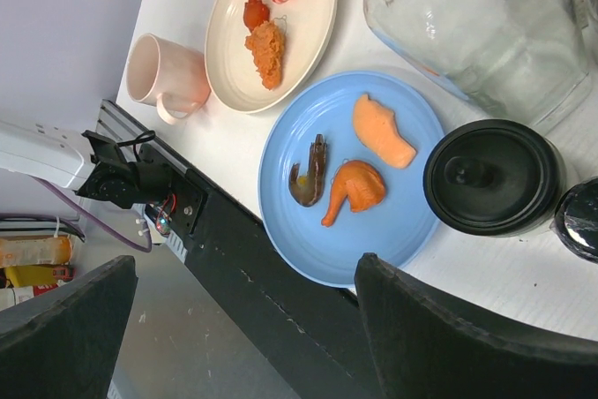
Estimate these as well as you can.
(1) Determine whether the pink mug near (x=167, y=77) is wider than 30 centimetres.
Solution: Nope
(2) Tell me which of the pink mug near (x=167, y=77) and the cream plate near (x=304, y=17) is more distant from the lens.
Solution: It's the pink mug.
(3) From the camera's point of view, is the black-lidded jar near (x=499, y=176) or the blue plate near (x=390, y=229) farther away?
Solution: The blue plate is further.
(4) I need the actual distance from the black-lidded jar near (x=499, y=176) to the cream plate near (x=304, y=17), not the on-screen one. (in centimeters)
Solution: About 30 centimetres apart.
